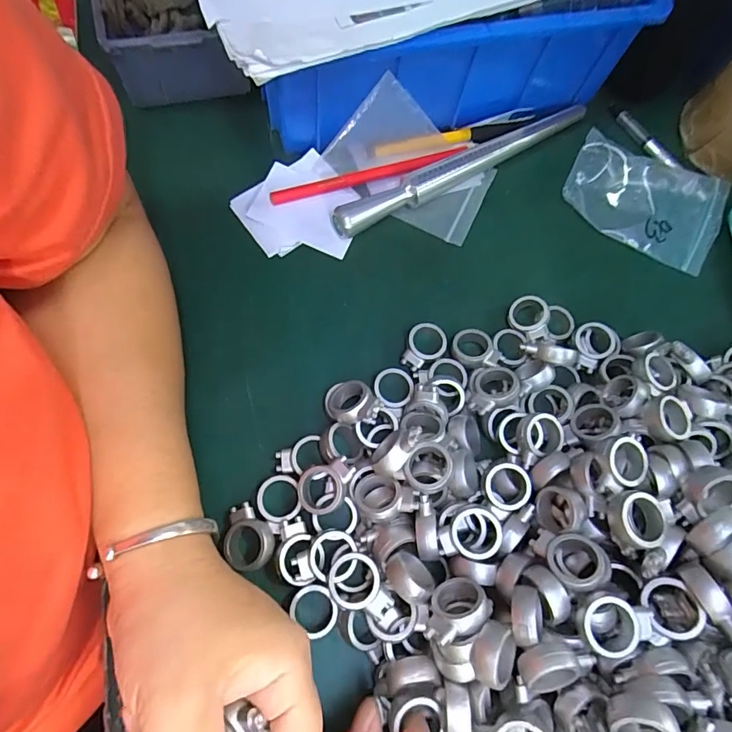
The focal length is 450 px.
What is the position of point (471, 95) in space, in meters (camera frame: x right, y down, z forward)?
(0.078, -0.201, 0.337)

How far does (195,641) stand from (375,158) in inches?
12.84

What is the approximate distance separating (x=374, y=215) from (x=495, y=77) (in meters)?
0.134

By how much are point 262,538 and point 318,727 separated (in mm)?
89

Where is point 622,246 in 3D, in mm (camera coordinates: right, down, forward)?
(196, -91, 345)

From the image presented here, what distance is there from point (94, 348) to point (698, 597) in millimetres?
300

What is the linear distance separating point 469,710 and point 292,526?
0.119 meters

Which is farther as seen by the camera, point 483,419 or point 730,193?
point 730,193

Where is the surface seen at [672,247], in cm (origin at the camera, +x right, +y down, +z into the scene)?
(23.3, -9.0, 34.3)

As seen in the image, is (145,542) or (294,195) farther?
(294,195)

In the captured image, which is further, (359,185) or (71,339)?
(359,185)

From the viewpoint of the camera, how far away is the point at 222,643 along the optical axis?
0.169 meters

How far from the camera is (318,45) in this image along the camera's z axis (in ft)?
0.851

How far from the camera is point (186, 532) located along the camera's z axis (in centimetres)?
19.4

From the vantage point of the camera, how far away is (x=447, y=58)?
29.6 centimetres

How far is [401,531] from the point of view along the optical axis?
0.236 m

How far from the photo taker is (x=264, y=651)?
176 mm

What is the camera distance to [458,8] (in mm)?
277

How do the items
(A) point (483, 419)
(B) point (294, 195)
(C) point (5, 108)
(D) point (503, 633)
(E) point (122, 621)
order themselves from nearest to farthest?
(C) point (5, 108) < (E) point (122, 621) < (D) point (503, 633) < (A) point (483, 419) < (B) point (294, 195)

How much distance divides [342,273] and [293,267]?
34 mm

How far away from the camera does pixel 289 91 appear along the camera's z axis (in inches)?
11.70

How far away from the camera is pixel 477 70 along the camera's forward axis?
31.5 cm

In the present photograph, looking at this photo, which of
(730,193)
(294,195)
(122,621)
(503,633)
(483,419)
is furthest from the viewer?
(730,193)
